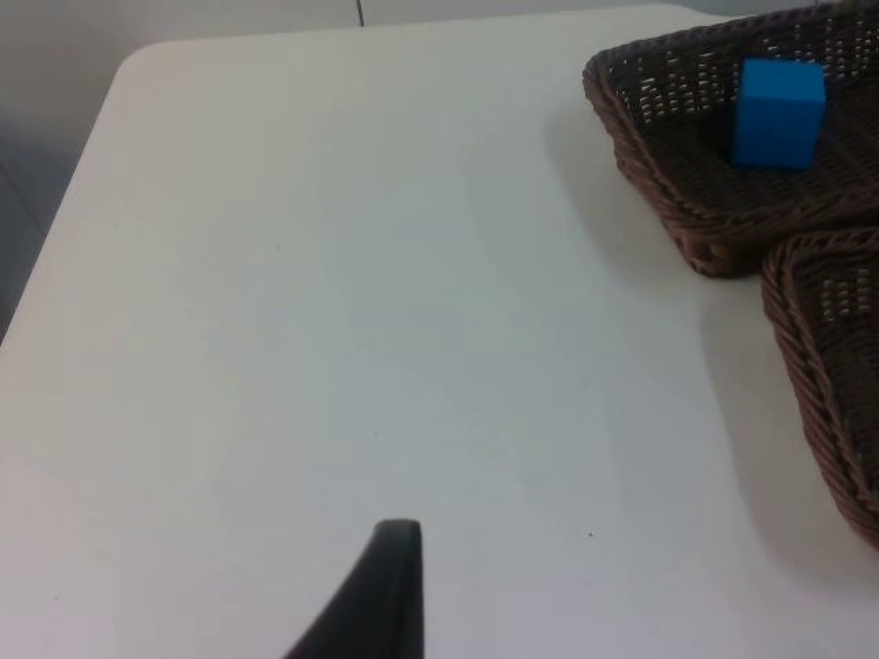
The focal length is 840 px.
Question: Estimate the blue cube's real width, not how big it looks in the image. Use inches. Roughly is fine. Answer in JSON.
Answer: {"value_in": 2}

